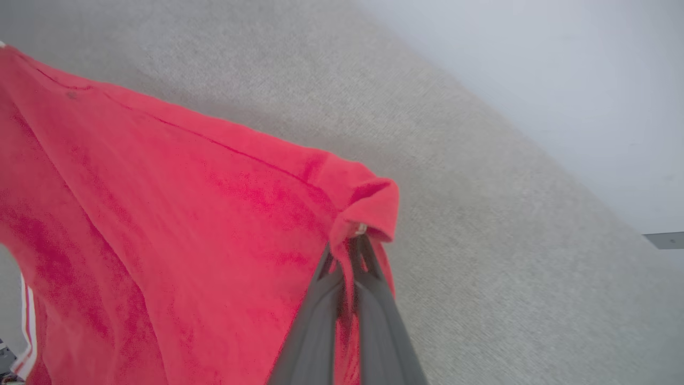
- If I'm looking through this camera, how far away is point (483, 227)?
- 24.1 centimetres
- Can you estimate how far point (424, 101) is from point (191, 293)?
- 26.6 centimetres
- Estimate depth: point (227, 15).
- 27.3 centimetres
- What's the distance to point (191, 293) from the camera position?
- 19.1 centimetres
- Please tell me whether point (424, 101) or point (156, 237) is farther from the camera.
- Point (424, 101)
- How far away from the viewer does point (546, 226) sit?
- 24.8 centimetres
